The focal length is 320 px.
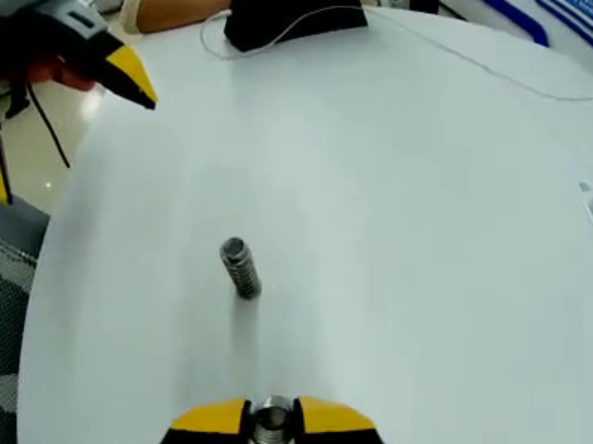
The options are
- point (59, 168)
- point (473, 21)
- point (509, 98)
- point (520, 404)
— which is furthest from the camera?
point (473, 21)

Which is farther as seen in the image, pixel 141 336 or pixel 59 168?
pixel 59 168

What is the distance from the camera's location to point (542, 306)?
191 mm

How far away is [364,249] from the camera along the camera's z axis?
22.0 cm

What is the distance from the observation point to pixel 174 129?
0.30 m

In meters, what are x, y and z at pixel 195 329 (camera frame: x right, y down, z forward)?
(-0.064, 0.068, 0.187)

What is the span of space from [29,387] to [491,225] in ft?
1.31

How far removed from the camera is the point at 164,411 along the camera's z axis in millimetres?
156

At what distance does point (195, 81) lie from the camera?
1.156 ft

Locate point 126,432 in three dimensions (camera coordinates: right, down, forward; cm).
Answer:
(-10.6, 13.1, 14.5)

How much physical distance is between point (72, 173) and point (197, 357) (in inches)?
9.62

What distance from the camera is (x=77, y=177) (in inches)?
10.55

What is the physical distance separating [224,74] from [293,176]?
199 mm

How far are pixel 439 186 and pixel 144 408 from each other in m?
0.28

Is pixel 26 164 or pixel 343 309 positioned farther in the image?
pixel 26 164

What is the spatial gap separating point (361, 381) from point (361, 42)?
1.444 feet

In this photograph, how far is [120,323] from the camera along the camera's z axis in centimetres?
18.7

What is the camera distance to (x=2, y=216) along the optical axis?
197mm

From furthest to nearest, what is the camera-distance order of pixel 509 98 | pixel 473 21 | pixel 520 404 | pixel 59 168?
pixel 473 21 > pixel 59 168 > pixel 509 98 > pixel 520 404

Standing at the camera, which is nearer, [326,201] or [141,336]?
[141,336]

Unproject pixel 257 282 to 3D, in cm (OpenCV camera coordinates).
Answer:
(-2.4, 3.8, 19.3)

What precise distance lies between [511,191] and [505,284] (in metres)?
0.10

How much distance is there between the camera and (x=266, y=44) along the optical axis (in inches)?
15.75
